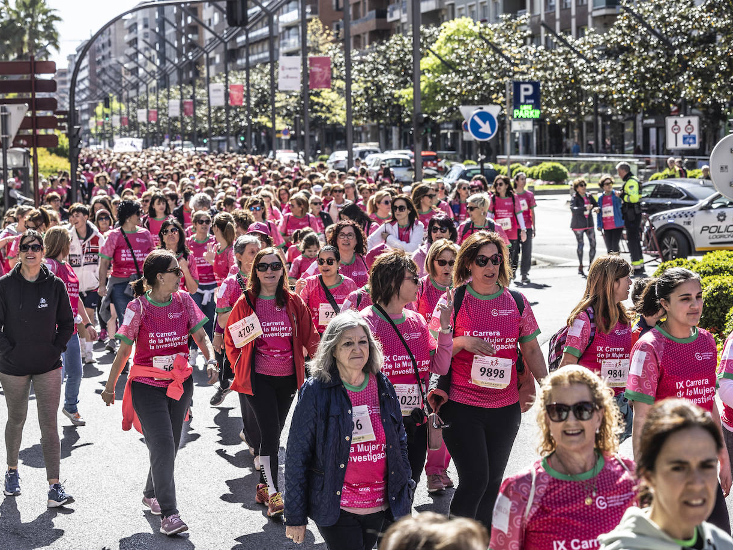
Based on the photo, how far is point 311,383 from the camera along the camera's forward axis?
472 cm

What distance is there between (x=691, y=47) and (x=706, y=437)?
40688 mm

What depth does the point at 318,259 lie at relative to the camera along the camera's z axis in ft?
25.5

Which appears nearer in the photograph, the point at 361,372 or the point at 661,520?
the point at 661,520

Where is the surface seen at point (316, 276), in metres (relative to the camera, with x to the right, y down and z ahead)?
(-0.36, 0.01, 7.86)

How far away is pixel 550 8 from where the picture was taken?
6917cm

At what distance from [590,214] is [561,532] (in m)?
15.6

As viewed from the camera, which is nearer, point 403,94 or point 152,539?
point 152,539

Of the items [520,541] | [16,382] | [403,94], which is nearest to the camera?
[520,541]

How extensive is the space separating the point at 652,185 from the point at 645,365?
1946 cm

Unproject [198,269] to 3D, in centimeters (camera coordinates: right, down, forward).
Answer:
(-180, -6, 1161)

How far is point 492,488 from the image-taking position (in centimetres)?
569

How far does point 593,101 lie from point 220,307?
157ft

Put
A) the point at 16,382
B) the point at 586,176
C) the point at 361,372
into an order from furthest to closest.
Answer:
the point at 586,176 → the point at 16,382 → the point at 361,372

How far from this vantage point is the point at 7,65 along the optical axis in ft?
69.7

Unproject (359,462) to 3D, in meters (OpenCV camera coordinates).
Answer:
(-0.03, 0.81, 4.68)

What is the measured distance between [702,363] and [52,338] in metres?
4.23

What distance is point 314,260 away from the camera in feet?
30.3

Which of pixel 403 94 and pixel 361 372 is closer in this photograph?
pixel 361 372

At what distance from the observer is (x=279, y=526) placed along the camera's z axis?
22.1 ft

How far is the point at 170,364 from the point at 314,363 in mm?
2223

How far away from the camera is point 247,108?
5267cm

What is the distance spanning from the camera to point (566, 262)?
21056 millimetres
